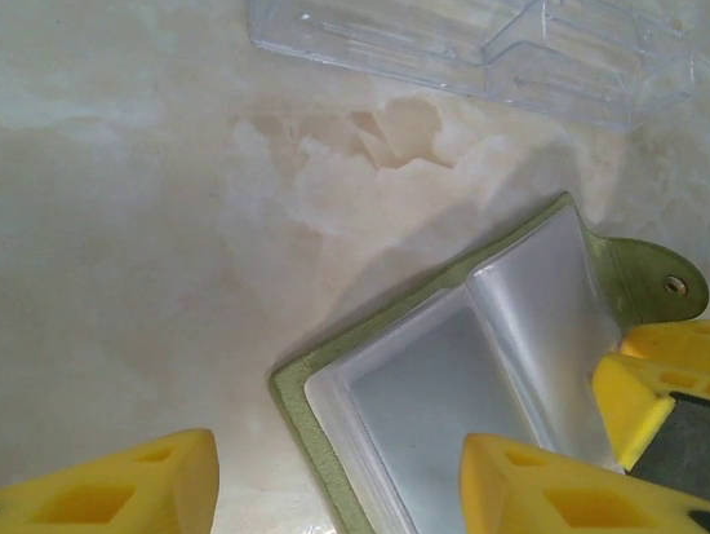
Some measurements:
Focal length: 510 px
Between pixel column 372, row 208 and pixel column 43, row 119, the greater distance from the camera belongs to pixel column 372, row 208.
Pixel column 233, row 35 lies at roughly 15 centimetres from the camera.
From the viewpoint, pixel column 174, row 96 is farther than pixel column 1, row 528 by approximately 9 centimetres.
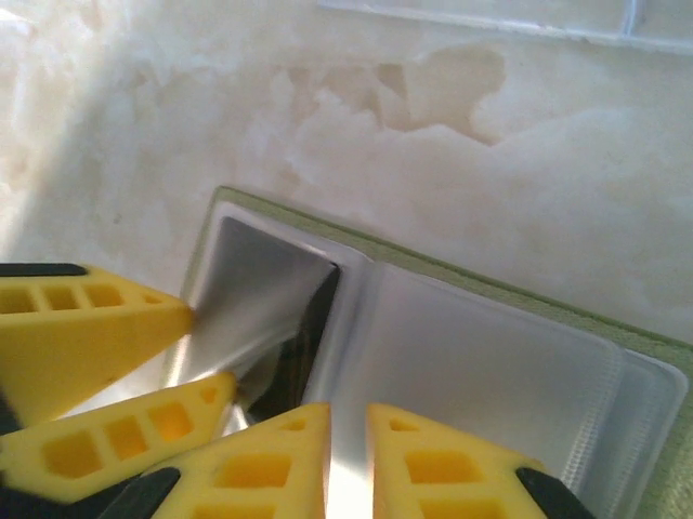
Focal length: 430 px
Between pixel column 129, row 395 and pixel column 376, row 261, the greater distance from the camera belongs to pixel column 129, row 395.
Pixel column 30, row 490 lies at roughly 8 centimetres from the camera.
